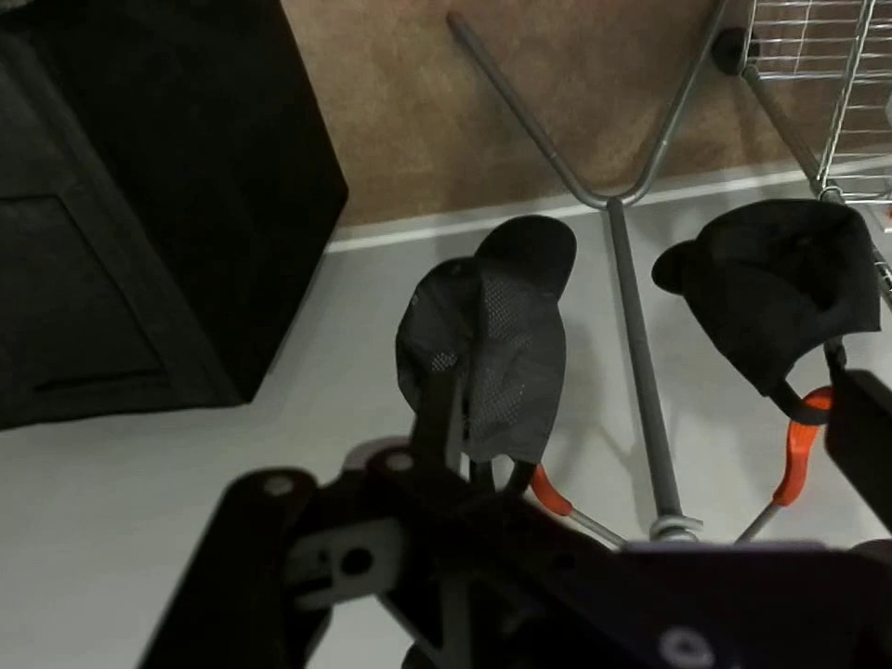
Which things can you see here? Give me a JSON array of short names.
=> ["black cap", "black cap", "metal stand", "wire basket", "black cabinet", "robot gripper"]
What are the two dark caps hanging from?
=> Orange-tipped metal hooks on a stand.
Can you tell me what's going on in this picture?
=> A dark gripper is in front of a grey metal stand where two dark caps hang from orange-tipped hooks, with a black cabinet-like box and a wire basket nearby.
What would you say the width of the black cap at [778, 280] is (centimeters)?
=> 16.2 cm.
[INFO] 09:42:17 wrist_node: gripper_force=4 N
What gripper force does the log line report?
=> The log reports a gripper force of 4 N.
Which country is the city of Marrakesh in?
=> Marrakesh is in Morocco.
